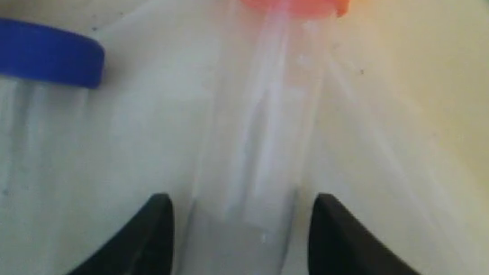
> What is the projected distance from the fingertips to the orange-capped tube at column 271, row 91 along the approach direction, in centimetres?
2.0 cm
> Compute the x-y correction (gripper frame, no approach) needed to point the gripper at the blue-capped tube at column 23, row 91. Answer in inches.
2.5 in to the left, 1.2 in up
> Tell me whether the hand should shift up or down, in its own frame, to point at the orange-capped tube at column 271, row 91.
Up
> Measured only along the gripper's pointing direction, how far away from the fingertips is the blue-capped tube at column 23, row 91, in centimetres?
2.1 cm
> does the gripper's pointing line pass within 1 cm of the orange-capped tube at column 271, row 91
No
